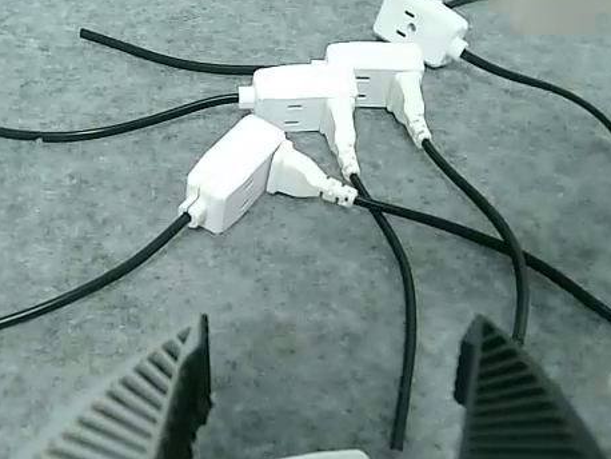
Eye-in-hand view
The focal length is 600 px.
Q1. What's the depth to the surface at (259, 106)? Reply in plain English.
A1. Approximately 288 mm.

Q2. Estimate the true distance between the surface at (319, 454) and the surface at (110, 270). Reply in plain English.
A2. My estimate is 111 mm.

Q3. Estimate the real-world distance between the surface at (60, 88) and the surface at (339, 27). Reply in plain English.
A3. Somewhere around 174 mm.

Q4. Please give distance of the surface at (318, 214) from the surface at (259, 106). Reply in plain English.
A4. Best guess: 62 mm.

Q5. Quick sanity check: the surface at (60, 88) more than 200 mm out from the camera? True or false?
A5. true

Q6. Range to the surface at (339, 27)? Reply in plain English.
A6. Estimated at 380 mm.

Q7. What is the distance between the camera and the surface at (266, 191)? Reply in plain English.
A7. It's about 273 mm away.

